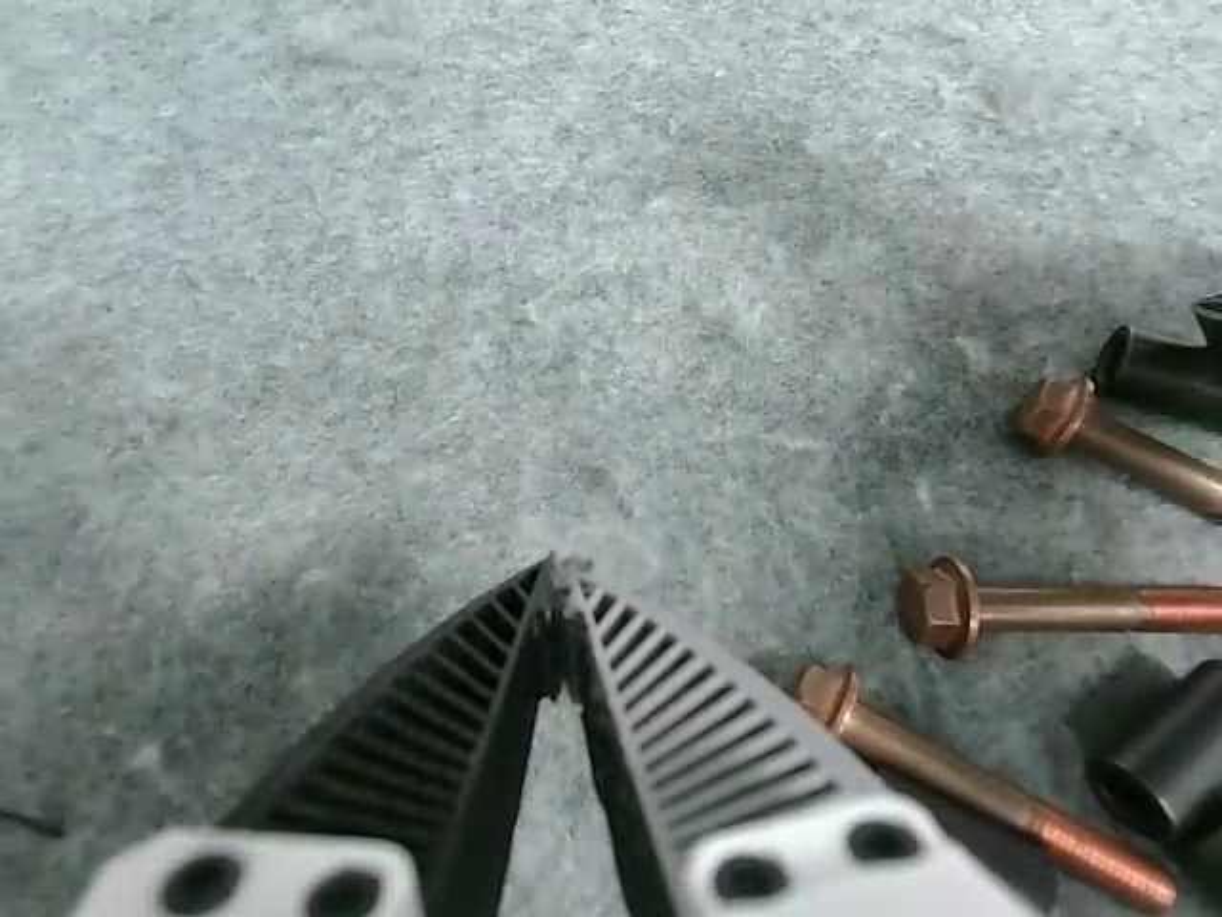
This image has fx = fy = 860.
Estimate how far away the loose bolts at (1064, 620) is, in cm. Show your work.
True span ~ 5.6 cm
Edges: (895, 601), (1170, 632)
Span in the image = sqrt((1170 - 895)**2 + (632 - 601)**2) = 277 px
Depth = focal length * true span / span in the image = 860 * 5.6 / 277 = 17.4 cm
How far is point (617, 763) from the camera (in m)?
0.10
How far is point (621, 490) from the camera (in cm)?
18.9
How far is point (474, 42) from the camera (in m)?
0.26
